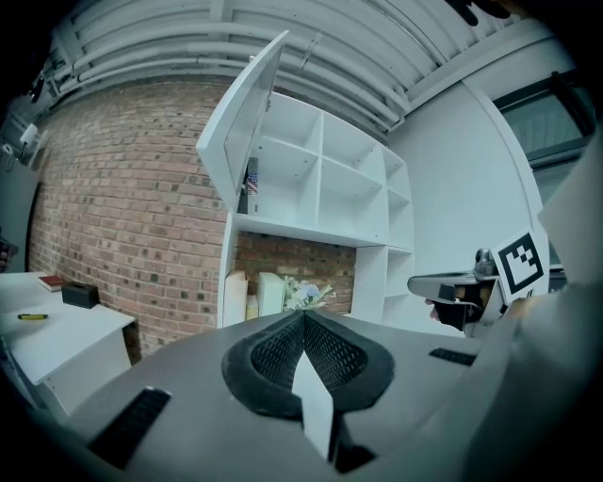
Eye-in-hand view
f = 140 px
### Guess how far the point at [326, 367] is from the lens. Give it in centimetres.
It's about 7.4cm away.

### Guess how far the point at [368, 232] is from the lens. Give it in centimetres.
It's about 76.1cm away.

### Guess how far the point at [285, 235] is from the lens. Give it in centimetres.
It's about 70.4cm away.

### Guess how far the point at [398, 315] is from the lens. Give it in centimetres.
It's about 75.6cm away.

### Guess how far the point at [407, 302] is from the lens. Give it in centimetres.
It's about 72.1cm away.

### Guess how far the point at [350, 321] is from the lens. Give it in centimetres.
It's about 8.8cm away.

